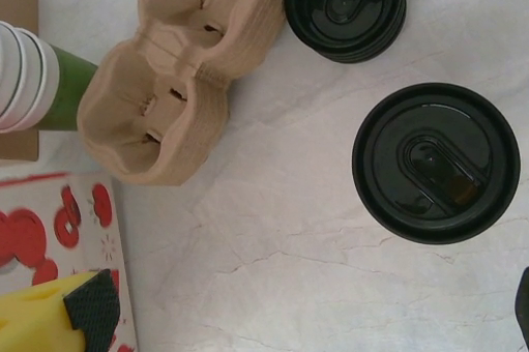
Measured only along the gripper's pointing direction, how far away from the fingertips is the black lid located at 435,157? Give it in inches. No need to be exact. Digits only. 5
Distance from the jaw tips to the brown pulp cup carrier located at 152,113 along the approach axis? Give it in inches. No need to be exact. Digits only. 10
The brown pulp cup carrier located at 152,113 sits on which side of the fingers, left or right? left
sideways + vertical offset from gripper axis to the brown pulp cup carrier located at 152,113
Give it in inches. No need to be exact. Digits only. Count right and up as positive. -6, -3
